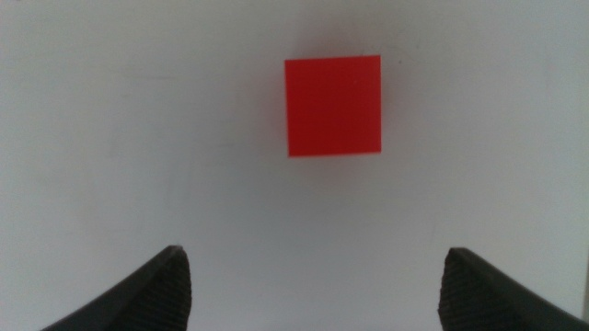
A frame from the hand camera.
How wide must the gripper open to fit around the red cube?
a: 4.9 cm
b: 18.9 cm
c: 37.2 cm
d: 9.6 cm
a: 4.9 cm
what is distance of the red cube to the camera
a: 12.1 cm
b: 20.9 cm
b: 20.9 cm
